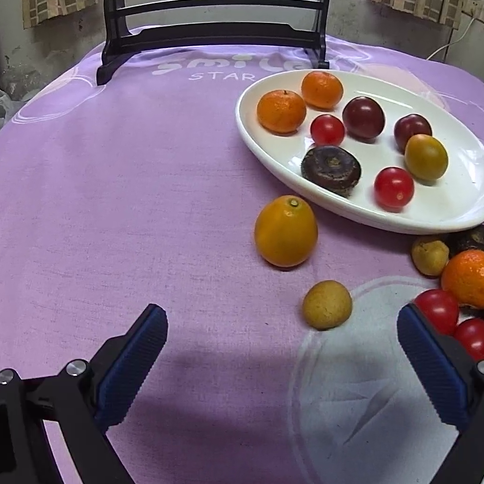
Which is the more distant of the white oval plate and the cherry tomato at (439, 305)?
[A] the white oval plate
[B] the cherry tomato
A

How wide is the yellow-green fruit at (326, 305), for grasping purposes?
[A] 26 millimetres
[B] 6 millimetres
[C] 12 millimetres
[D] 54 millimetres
A

